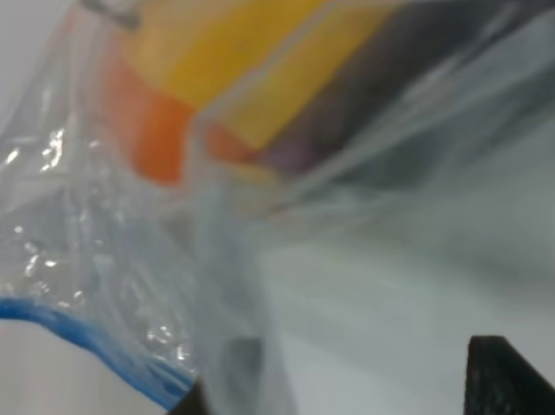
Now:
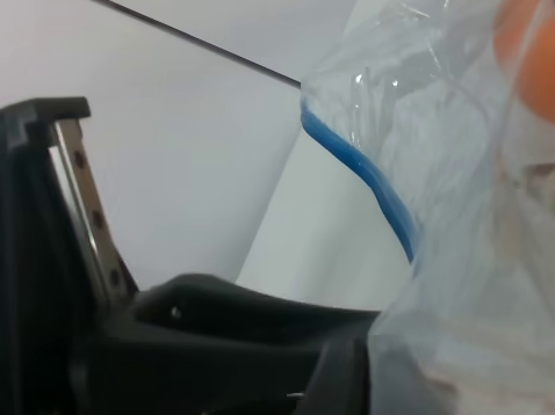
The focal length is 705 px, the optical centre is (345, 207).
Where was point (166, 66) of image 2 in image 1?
out of view
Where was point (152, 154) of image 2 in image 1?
out of view
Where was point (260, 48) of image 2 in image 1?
out of view
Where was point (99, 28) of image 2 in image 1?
out of view
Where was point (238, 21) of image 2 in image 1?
out of view
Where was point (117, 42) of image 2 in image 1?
out of view
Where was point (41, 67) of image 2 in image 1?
out of view
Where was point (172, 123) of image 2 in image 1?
out of view
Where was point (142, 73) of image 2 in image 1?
out of view
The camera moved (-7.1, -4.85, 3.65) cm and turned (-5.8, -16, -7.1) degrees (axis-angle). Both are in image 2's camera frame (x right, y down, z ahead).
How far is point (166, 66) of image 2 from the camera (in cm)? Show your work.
Match in image 1: out of view, so can't triangulate
Estimated depth ~ 70.1 cm
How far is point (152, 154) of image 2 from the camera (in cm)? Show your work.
Match in image 1: out of view, so can't triangulate
Estimated depth ~ 73.7 cm
